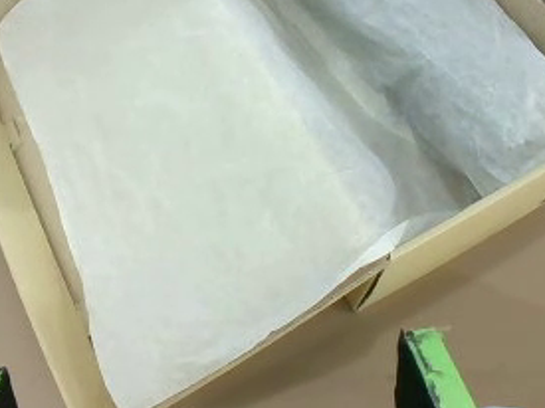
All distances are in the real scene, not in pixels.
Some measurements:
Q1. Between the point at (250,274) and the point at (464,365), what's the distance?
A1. 17.0 centimetres.

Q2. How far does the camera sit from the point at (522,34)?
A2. 45.6 centimetres.

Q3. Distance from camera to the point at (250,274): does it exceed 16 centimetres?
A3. Yes.

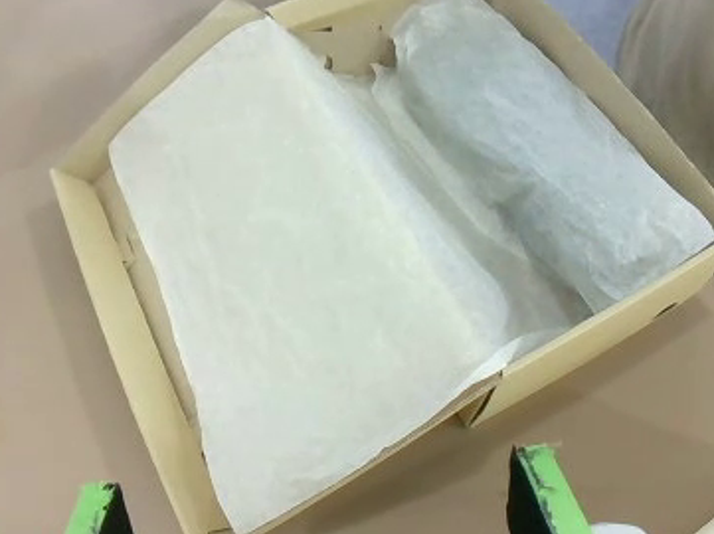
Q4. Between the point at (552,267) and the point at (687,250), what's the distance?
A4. 10.2 centimetres.

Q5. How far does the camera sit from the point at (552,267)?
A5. 49.0 centimetres.

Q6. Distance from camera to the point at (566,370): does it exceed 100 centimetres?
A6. No.

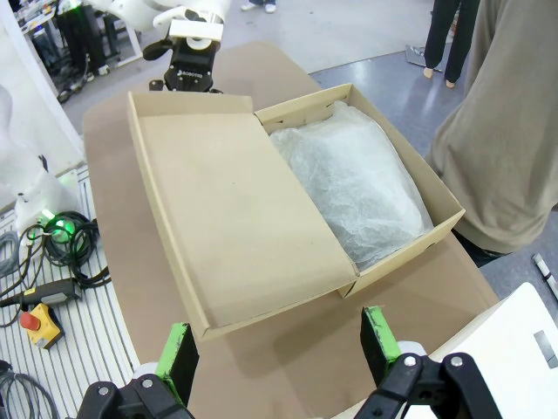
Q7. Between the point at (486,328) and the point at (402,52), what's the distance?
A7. 228.8 centimetres.

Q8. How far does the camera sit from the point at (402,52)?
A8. 200.2 centimetres.

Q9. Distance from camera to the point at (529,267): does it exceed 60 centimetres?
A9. Yes.

